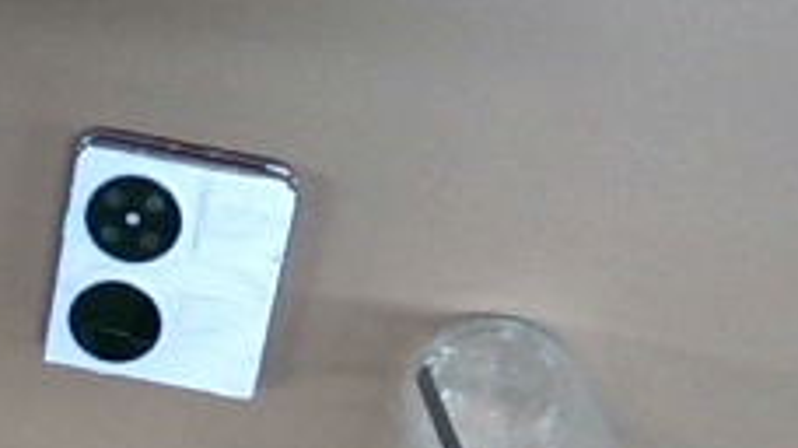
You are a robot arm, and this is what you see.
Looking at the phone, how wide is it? 7.3 centimetres
